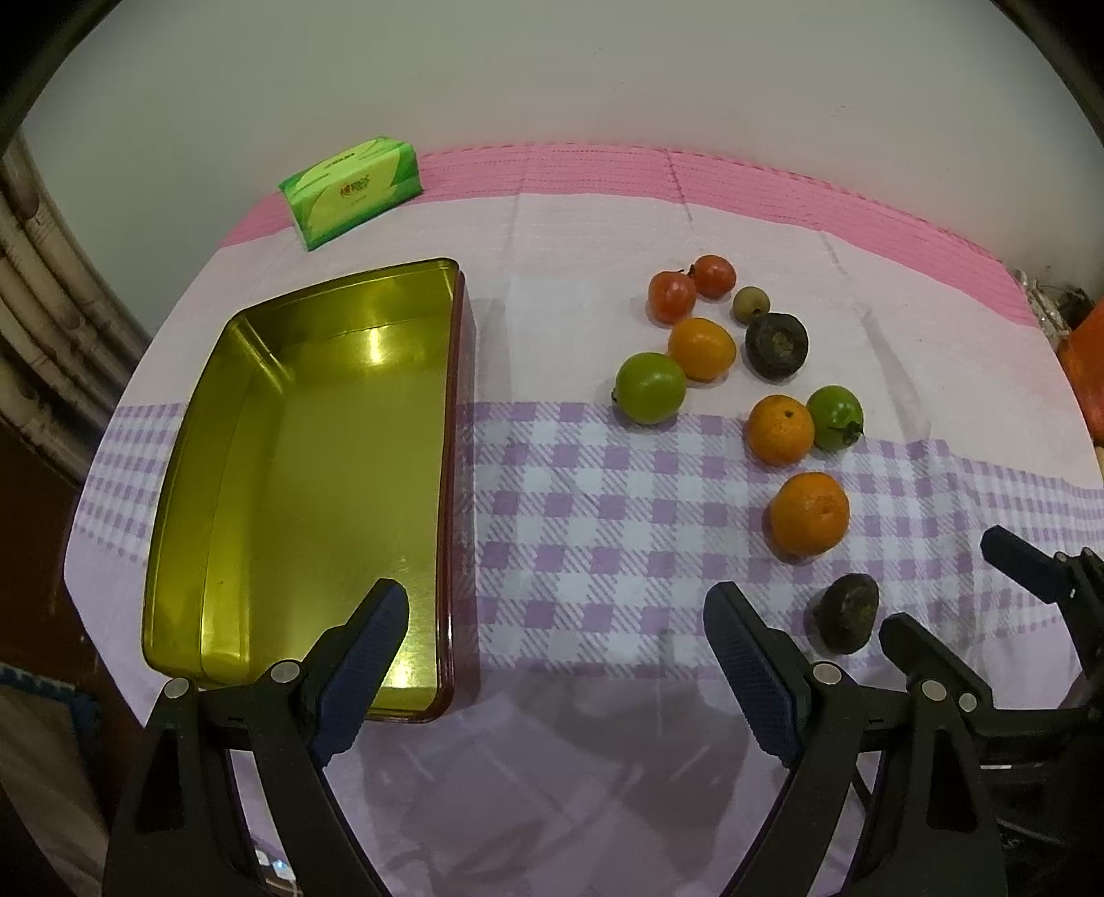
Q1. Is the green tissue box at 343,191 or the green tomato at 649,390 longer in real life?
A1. The green tissue box.

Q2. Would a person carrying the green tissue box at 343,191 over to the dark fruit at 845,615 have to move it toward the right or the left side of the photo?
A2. Right.

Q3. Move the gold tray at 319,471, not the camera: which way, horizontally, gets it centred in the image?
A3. Right.

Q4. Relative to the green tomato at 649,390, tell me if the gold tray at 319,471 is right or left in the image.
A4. Left.

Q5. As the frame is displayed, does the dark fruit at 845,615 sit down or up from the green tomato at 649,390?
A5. Down.

